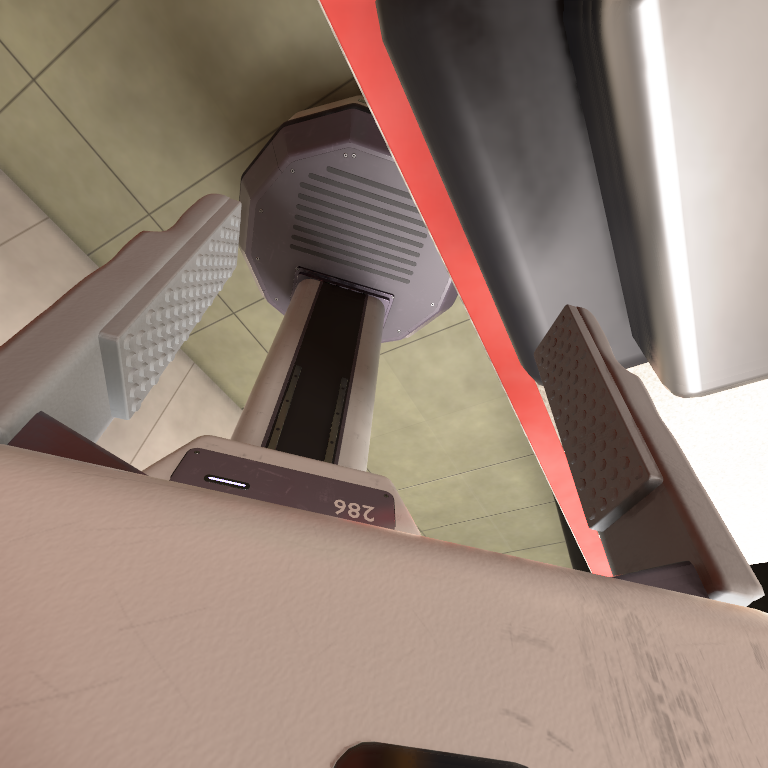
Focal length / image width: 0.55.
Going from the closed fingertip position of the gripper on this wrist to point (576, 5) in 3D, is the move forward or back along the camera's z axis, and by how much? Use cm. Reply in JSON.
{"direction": "back", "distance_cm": 3.0}

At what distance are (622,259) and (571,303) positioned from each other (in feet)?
0.12

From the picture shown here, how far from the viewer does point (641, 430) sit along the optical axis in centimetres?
10.1

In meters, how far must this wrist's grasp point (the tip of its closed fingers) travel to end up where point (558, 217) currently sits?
0.07

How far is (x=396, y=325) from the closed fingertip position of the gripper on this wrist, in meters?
0.92

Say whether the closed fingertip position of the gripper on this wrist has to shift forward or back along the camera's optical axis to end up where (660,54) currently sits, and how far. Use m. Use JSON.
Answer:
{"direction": "back", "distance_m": 0.045}

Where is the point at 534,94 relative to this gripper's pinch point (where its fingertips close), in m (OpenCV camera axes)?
(0.044, -0.063, 0.002)

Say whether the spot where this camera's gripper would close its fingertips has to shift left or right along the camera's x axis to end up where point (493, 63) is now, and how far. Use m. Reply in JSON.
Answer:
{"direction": "right", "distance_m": 0.029}

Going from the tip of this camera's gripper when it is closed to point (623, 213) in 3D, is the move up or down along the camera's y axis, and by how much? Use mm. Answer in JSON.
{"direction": "up", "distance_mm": 20}

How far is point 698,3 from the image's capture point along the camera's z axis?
91mm

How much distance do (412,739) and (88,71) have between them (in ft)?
4.45

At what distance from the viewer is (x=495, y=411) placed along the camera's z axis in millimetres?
1569

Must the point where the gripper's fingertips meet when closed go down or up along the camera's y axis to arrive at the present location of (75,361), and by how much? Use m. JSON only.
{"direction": "down", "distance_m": 0.028}

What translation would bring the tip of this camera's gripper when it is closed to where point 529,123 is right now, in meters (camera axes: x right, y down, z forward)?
(0.044, -0.057, 0.008)

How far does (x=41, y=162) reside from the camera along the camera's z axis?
3.641 feet

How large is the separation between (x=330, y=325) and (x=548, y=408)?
467mm

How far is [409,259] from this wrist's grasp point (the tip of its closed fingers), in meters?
0.84

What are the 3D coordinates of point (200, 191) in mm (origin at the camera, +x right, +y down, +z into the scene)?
(-472, -495, 1131)

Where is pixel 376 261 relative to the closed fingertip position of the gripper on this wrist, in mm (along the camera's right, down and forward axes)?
(-22, -234, 812)

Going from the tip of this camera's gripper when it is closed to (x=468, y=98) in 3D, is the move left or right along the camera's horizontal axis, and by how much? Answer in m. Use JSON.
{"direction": "right", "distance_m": 0.022}
